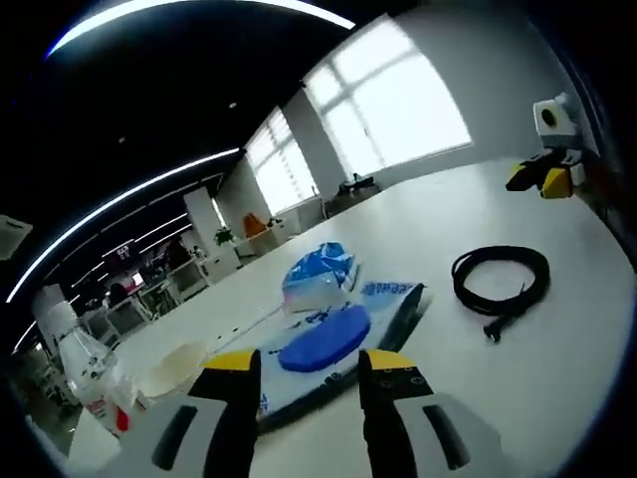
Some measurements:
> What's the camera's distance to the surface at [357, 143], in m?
2.43m
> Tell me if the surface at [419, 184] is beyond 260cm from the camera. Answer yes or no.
no
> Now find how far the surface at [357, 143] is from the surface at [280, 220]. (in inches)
74in
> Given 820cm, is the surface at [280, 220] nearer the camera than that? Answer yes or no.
yes
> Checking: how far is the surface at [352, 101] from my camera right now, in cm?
211cm
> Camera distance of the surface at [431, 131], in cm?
166cm
